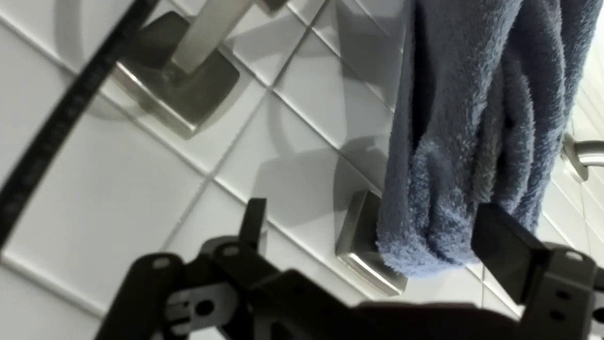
the depth at the spot at pixel (326, 298)? ~0.087 metres
What's the distance from my viewpoint to the spot at pixel (215, 124)? ~0.206 metres
what is distance of the spot at pixel (157, 249) to the camera ~0.167 metres
